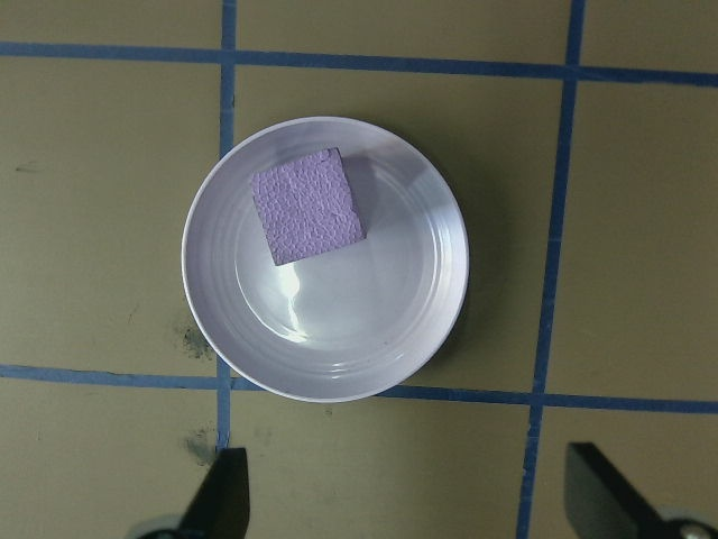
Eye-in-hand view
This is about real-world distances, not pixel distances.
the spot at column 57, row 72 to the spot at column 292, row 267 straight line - 217 millimetres.
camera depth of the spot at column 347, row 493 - 409 millimetres.
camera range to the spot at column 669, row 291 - 382 millimetres.
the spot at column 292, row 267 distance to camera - 383 millimetres.
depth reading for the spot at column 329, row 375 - 384 millimetres.
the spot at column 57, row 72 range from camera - 369 millimetres.
